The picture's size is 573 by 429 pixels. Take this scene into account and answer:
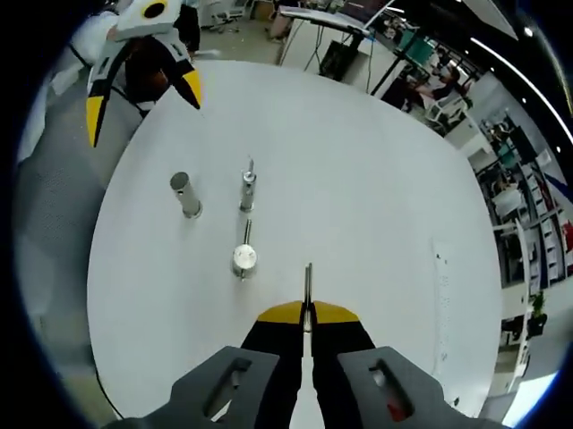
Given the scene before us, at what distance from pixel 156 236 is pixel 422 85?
2.52 metres

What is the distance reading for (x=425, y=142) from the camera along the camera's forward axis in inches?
18.30

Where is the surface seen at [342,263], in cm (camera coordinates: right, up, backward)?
(5.7, -5.7, -23.4)

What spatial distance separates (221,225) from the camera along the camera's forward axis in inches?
8.18

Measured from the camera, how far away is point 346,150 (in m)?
0.32

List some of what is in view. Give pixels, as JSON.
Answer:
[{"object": "cotter", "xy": [308, 282]}]

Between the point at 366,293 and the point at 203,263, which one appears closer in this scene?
the point at 203,263

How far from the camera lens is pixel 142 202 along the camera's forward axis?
0.603ft

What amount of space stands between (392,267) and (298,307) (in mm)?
210

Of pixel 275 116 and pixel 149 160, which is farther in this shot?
pixel 275 116

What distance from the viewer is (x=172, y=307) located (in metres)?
0.16

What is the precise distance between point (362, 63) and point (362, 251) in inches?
81.77

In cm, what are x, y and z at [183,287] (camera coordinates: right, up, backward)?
(-12.4, -7.5, -17.0)

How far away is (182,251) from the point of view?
18.3 centimetres

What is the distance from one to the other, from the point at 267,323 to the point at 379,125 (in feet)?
1.55

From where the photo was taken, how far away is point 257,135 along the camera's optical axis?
0.27m

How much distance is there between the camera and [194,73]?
14.1 centimetres

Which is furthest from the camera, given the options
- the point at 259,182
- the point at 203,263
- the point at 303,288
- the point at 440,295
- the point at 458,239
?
the point at 458,239
